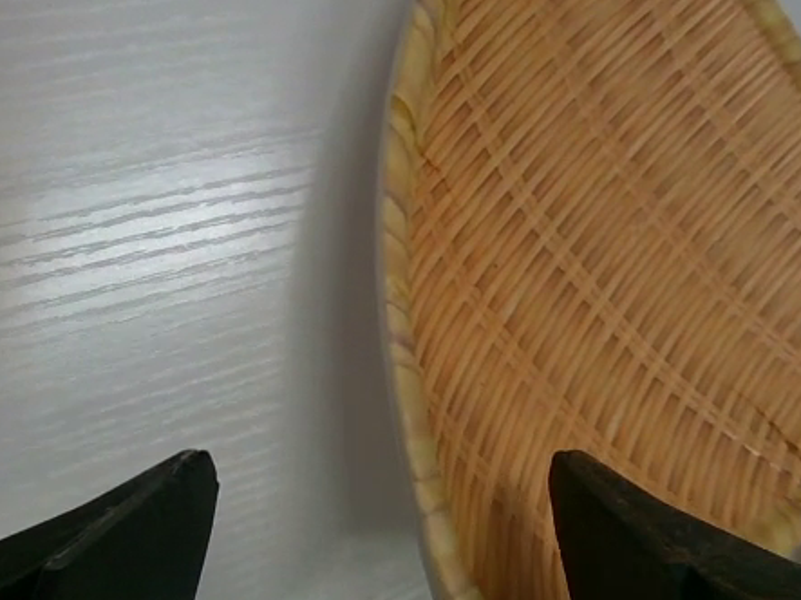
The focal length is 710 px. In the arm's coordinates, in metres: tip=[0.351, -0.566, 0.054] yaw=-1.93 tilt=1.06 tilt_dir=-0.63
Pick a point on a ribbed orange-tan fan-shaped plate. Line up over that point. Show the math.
Ribbed orange-tan fan-shaped plate: at (660, 268)
Where the gripper would land: (378, 463)
Gap right in the image ~ 0.101 m
Gap up in the image ~ 0.058 m
Image right, in the arm's axes = (cos(yaw), sin(yaw)) = (cos(-1.93), sin(-1.93)) = (-0.352, -0.936)
Image up, in the arm's axes = (-sin(yaw), cos(yaw)) = (0.936, -0.352)
Move = gap right * image right + gap up * image up = 0.101 * (-0.352, -0.936) + 0.058 * (0.936, -0.352) = (0.019, -0.115) m
Target = tip + move = (0.351, -0.566) + (0.019, -0.115) = (0.370, -0.681) m
Distance to move = sqrt(0.019**2 + (-0.115)**2) = 0.117 m
Lined up before moving (within 0.02 m)? 0.117 >= 0.02, so no
